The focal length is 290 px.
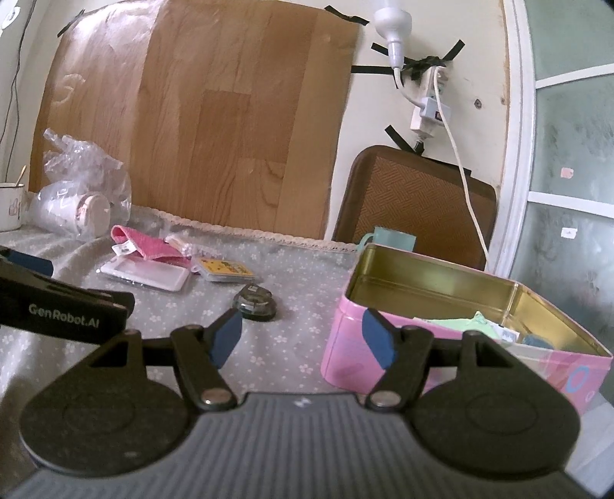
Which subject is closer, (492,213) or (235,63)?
(235,63)

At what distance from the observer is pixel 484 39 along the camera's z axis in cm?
44.5

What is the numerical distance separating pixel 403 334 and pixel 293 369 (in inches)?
5.41

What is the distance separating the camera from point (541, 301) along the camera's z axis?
309 mm

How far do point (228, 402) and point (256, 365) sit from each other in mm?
158

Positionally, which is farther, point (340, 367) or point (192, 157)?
point (192, 157)

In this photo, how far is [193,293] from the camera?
1.005 ft

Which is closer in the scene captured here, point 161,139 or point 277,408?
point 277,408

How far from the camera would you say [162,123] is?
450 millimetres

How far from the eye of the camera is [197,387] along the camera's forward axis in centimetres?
5.8

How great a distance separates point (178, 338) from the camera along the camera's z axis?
81 millimetres

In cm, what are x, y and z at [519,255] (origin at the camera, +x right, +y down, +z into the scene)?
(46.0, 1.9, 47.1)

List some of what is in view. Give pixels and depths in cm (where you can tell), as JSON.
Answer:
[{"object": "white power adapter", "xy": [428, 111], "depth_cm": 42.3}, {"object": "cream wall", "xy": [366, 112], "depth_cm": 48.2}, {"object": "white bulb", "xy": [391, 30], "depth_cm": 37.7}, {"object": "frosted glass door", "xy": [572, 154]}, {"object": "white cord", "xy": [464, 180]}]

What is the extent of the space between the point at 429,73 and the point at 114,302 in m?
0.574

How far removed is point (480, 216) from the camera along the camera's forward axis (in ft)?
1.705

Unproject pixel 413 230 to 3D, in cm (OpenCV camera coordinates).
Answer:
(21.2, -3.1, 51.0)

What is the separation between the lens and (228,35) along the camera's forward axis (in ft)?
1.337

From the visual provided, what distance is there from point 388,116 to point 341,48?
163 mm
